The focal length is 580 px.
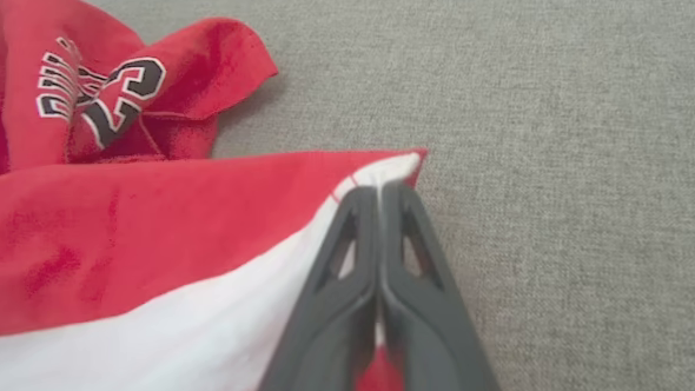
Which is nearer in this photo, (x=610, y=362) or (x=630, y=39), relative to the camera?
(x=610, y=362)

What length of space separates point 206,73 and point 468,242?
11.7cm

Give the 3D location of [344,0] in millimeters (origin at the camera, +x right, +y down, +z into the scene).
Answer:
(-1, -94, 278)

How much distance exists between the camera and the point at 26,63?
0.189 metres

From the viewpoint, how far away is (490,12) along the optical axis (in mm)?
241

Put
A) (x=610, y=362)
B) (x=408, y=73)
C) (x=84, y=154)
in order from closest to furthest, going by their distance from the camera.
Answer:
(x=610, y=362) < (x=84, y=154) < (x=408, y=73)

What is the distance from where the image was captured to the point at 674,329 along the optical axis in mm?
133

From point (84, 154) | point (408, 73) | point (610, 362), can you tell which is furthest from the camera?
point (408, 73)

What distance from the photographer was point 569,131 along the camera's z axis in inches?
7.18

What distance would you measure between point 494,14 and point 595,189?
10.6 cm

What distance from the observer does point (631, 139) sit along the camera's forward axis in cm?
17.4

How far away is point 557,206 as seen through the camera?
16.4cm

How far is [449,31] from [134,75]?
124 millimetres

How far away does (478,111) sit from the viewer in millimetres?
198

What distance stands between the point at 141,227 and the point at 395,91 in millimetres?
106

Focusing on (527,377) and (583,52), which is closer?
(527,377)

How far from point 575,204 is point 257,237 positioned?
0.091 m

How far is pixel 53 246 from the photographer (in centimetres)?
15.3

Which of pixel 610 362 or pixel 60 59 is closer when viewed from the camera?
pixel 610 362

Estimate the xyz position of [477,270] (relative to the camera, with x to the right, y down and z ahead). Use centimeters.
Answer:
(3.6, 2.1, 15.6)

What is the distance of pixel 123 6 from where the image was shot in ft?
1.057

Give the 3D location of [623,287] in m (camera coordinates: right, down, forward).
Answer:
(0.072, 0.024, 0.143)

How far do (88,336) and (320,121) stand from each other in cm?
10.8
